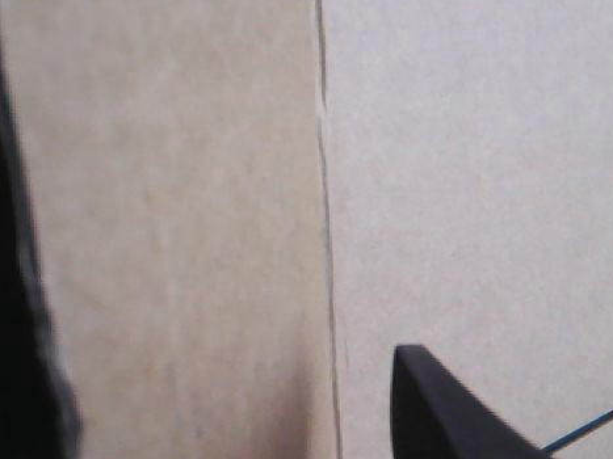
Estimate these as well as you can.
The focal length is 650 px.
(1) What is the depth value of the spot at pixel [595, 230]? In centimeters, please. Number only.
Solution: 20.4
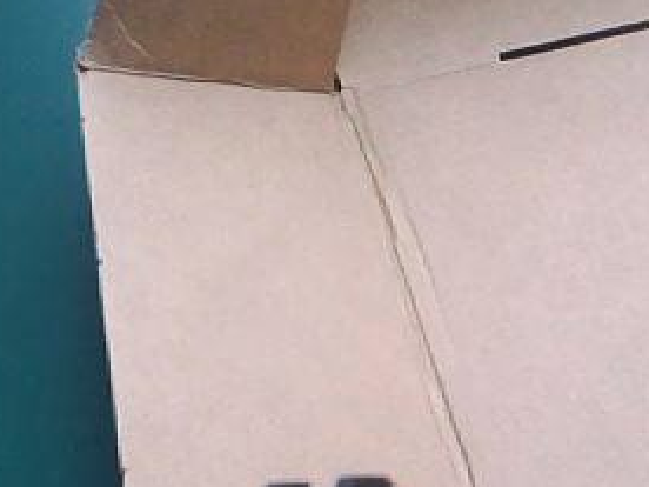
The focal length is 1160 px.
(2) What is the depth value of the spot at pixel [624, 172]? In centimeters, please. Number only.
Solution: 38.1
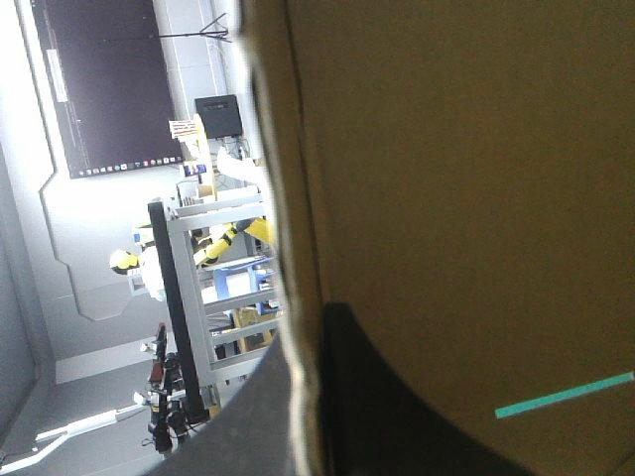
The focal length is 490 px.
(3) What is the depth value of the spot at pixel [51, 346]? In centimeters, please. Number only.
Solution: 497.5
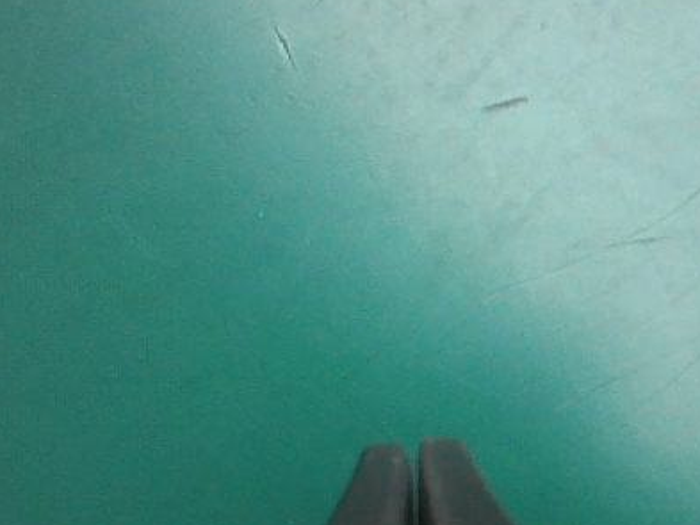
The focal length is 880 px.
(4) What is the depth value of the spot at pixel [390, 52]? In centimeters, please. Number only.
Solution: 18.1
